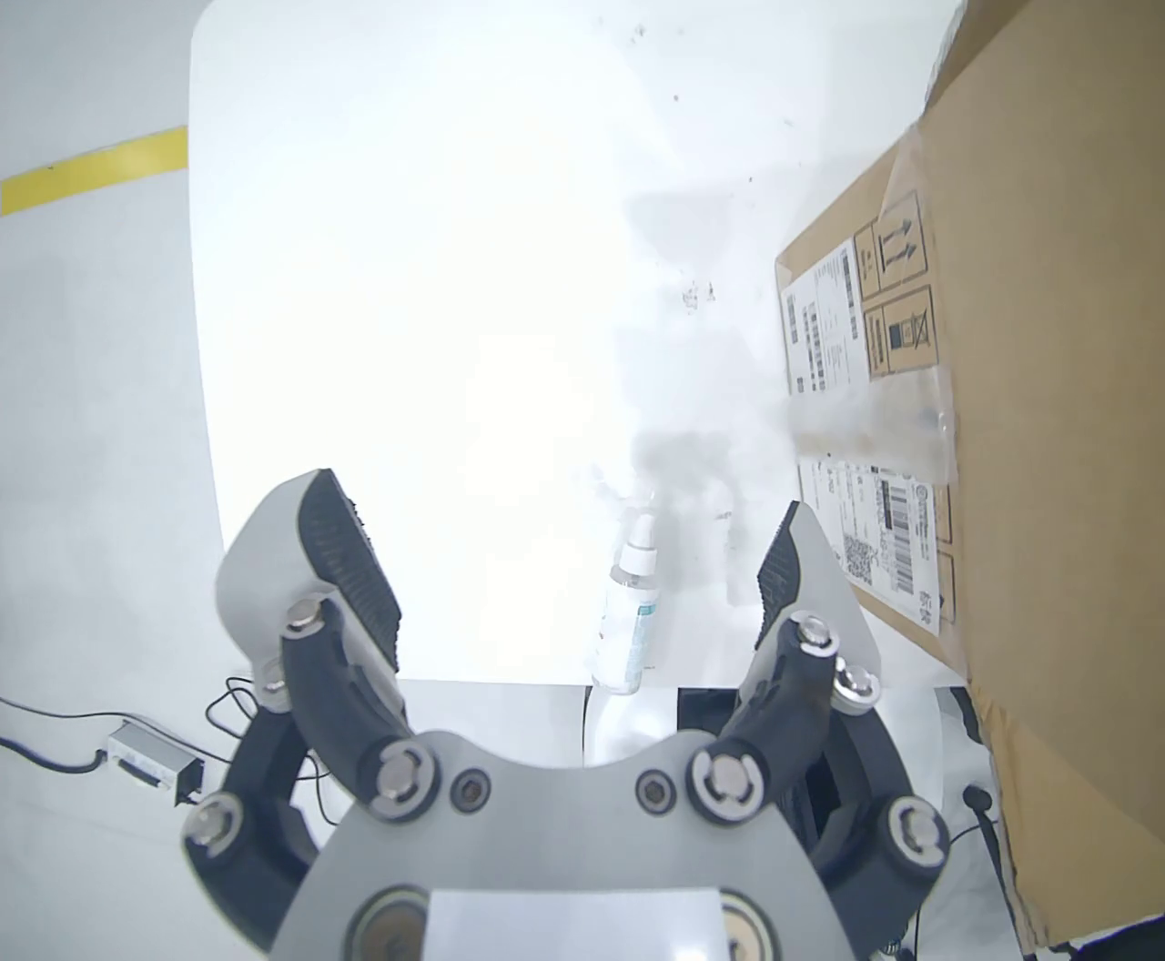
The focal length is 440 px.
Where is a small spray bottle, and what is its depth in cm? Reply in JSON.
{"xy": [627, 627], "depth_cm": 32.0}
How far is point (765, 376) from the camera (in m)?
0.322
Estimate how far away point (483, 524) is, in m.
0.354
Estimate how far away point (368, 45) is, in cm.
30.1
